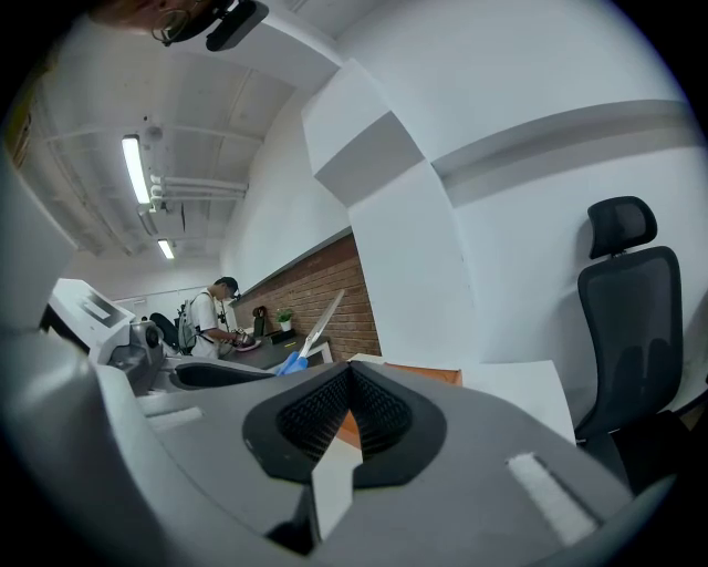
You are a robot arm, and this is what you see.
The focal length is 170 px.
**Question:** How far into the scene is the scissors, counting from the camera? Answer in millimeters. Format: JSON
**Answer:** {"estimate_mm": 147}

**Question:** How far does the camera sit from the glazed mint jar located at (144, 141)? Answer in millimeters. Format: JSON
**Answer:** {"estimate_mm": null}

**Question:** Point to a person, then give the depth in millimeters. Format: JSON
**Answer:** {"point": [210, 315], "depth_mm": 1112}

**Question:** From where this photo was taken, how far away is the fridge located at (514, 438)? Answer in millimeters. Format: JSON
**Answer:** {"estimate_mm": null}

